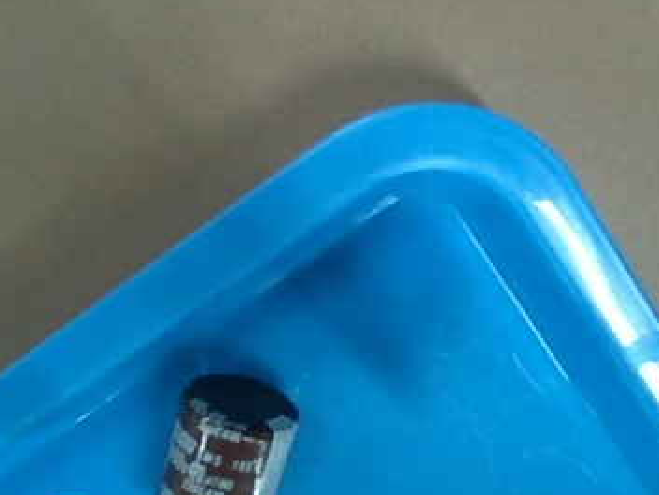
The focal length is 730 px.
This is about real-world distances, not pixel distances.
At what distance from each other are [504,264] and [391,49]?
5.9 cm

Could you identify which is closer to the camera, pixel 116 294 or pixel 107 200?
pixel 116 294

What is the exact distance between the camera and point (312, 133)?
0.589ft

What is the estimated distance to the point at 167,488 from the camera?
17.4 centimetres

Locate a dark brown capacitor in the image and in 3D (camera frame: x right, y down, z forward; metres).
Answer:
[217, 482], at (-0.026, 0.055, 0.167)

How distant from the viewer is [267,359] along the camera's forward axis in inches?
7.51

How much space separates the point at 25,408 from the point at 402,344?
92 mm

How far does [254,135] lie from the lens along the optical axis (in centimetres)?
18.0

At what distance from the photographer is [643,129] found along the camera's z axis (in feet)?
0.582

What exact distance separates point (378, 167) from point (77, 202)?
0.082 metres

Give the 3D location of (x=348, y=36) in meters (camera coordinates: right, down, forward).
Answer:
(0.005, -0.050, 0.174)

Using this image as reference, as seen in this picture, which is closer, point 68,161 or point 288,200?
point 288,200

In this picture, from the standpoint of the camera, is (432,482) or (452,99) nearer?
(452,99)

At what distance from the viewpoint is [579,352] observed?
0.179 meters

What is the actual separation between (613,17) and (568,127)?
27mm

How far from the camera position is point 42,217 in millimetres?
186

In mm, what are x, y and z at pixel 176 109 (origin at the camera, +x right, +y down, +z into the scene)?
(-37, -34, 179)

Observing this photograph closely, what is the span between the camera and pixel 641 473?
0.194 m
